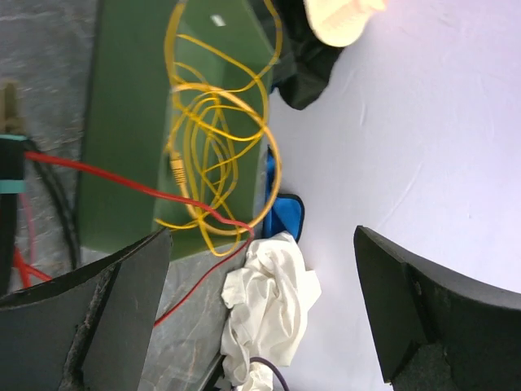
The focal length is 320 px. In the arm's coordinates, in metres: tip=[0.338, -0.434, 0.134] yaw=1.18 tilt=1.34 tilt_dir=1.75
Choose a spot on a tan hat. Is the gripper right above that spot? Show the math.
Tan hat: at (337, 20)
Going straight down, the gripper lands at: (55, 211)
Error right in the picture: about 0.338 m
Error up in the picture: about 0.150 m
Picture right, in the arm's axes = (cos(yaw), sin(yaw)) = (cos(1.18), sin(1.18)) = (0.381, 0.925)
Picture up, in the arm's axes = (-sin(yaw), cos(yaw)) = (-0.925, 0.381)
Move = error right * picture right + error up * picture up = 0.338 * (0.381, 0.925) + 0.150 * (-0.925, 0.381) = (-0.010, 0.370) m
Target = tip + move = (0.338, -0.434) + (-0.010, 0.370) = (0.328, -0.064) m
Distance to move = sqrt((-0.010)^2 + 0.370^2) = 0.370 m
Lined up (within 0.02 m)? 0.370 >= 0.02, so no
